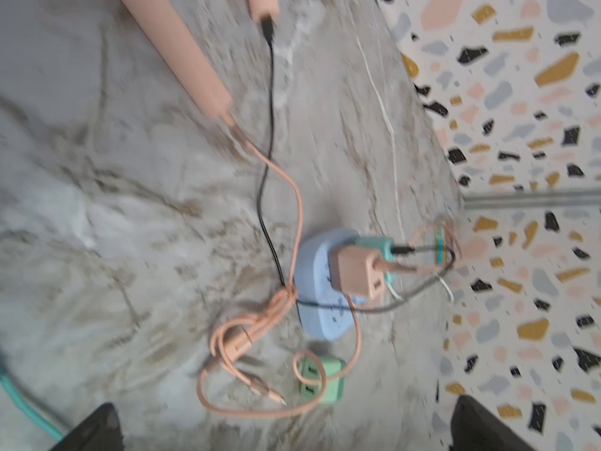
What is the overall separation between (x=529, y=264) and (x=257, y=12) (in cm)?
77.9

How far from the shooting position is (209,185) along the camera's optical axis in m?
0.251

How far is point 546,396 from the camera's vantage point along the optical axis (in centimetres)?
66.5

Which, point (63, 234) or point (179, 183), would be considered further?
point (179, 183)

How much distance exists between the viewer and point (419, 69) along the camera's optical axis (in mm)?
588

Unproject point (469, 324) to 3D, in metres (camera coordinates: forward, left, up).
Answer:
(0.778, -0.387, -0.216)

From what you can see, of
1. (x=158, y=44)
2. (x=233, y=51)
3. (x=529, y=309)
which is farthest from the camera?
(x=529, y=309)

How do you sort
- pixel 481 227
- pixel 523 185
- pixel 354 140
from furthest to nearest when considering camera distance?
pixel 481 227
pixel 523 185
pixel 354 140

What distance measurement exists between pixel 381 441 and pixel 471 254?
1.676 ft

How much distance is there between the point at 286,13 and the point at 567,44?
434 mm

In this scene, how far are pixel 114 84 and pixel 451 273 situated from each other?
30.58 inches

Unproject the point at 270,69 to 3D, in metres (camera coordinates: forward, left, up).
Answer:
(0.298, 0.029, 0.132)

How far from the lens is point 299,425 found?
13.47 inches

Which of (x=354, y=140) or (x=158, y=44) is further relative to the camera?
(x=354, y=140)

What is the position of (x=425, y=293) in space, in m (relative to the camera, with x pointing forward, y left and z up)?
(0.638, -0.236, -0.123)

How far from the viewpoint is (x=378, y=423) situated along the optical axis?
48.4cm

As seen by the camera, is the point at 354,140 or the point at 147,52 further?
the point at 354,140

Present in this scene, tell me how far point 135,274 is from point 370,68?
1.284 feet

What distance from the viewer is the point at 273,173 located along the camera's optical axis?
0.307 m

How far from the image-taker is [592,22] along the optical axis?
18.29 inches

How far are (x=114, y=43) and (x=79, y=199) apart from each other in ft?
0.302

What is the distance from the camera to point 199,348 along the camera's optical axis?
24.5 centimetres

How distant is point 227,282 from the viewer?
26.5cm
